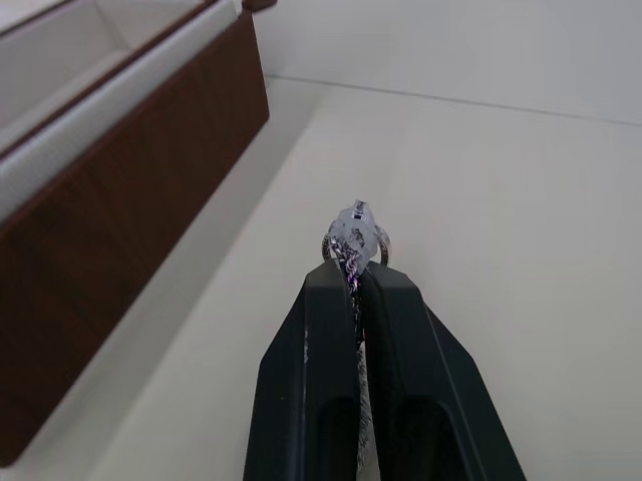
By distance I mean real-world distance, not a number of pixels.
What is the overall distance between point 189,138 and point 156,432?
9.9cm

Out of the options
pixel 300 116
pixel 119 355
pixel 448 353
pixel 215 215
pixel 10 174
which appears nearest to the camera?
pixel 448 353

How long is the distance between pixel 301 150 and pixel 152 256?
8.6 centimetres

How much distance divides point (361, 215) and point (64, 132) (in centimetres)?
8.2

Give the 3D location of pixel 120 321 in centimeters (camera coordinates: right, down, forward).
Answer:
(-6.8, 2.7, 13.1)

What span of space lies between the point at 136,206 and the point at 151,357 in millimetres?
48

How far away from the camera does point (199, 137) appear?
15.1 centimetres

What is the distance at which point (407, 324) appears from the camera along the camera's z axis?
69 mm

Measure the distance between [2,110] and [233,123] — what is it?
0.435 feet

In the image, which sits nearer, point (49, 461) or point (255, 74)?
point (49, 461)

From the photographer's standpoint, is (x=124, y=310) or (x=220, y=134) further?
(x=220, y=134)

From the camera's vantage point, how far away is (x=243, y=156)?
0.190 meters

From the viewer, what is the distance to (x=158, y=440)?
0.346 feet

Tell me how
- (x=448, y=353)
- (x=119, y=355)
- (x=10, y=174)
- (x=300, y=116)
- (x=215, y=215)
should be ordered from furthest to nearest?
(x=300, y=116) > (x=215, y=215) > (x=119, y=355) > (x=10, y=174) > (x=448, y=353)

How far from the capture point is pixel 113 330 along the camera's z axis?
12.8cm

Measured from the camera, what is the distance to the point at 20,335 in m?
0.096

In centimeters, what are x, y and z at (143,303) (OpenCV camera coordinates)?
(-6.2, 2.2, 13.6)

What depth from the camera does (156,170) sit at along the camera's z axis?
0.435 feet

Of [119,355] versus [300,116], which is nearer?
[119,355]

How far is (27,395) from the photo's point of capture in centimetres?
10.2

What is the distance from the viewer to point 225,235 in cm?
15.5

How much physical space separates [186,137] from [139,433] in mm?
98

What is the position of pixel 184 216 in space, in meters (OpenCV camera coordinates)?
(-0.054, -0.009, 0.153)
